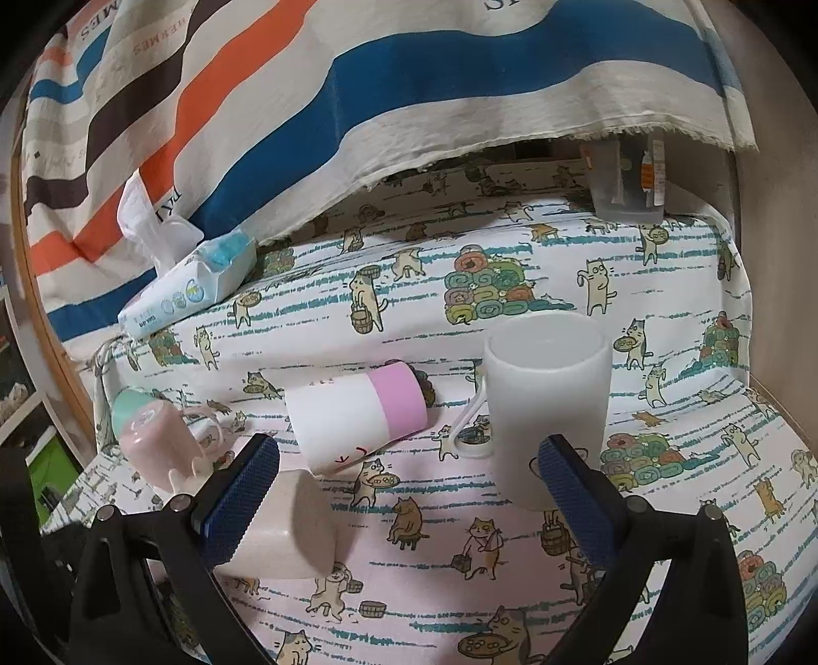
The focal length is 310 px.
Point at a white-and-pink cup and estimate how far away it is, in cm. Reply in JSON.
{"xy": [358, 420], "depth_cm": 23.1}
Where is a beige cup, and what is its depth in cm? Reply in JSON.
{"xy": [287, 527], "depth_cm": 13.7}
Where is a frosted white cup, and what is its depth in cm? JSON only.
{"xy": [547, 404], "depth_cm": 14.2}
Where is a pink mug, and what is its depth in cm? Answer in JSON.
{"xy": [161, 445], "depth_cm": 21.8}
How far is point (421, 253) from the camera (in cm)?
25.0
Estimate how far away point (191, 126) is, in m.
0.24
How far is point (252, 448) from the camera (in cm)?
9.5
